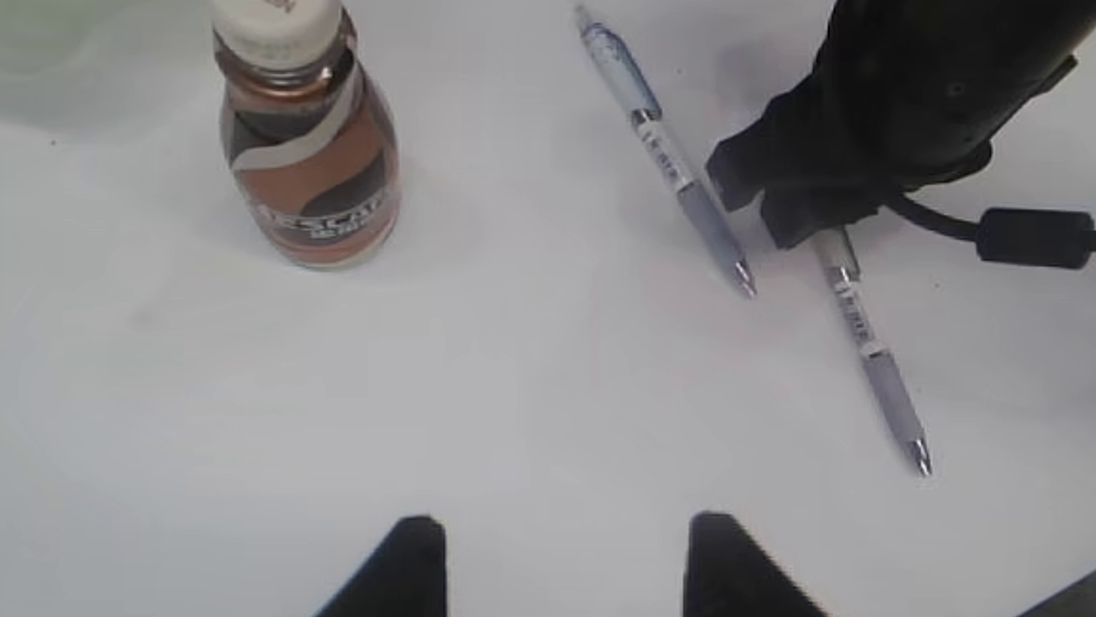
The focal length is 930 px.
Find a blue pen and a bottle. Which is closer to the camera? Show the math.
Blue pen: at (619, 71), depth ≈ 41.5 cm
Bottle: at (307, 128), depth ≈ 27.7 cm
Compare the depths: 27.7 < 41.5
Closer to the camera: bottle
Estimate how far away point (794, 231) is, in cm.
37.6
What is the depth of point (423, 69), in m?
0.409
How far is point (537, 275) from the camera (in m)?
0.397
